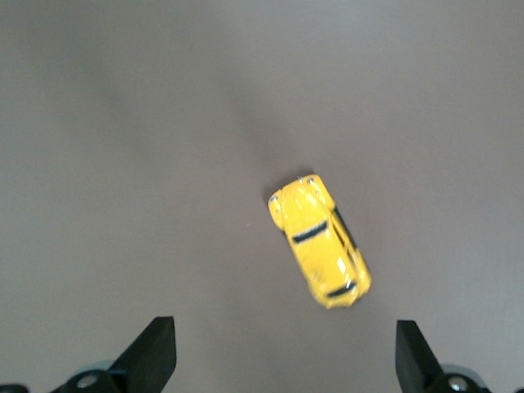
The length of the yellow beetle car is about 104 mm.
